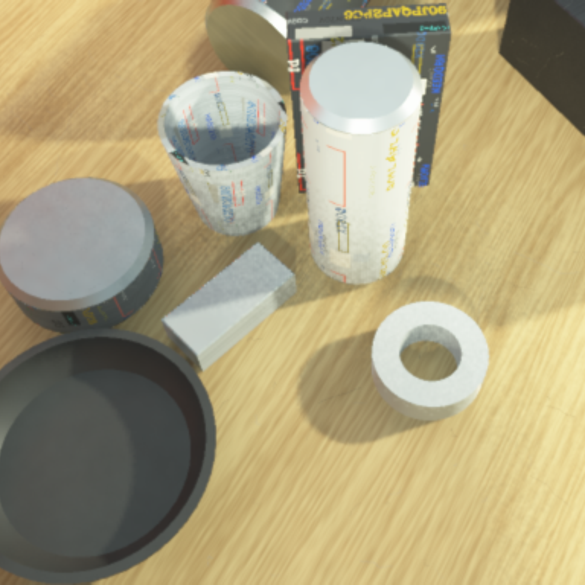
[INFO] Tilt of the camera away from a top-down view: 30°
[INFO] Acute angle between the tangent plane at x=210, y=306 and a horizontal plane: 0°
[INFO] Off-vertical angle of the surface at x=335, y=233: 0°
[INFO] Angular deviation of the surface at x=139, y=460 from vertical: 90°
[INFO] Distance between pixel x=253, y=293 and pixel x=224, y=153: 0.10 metres
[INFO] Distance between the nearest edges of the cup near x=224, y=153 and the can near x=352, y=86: 0.02 metres
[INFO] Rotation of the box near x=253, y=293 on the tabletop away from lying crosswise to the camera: 43°
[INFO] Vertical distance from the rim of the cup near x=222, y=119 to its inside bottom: 0.06 metres
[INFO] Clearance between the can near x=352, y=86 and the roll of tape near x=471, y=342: 0.03 metres
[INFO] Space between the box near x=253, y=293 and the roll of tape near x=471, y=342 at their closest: 0.05 metres
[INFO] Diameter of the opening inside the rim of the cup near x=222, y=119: 0.06 metres
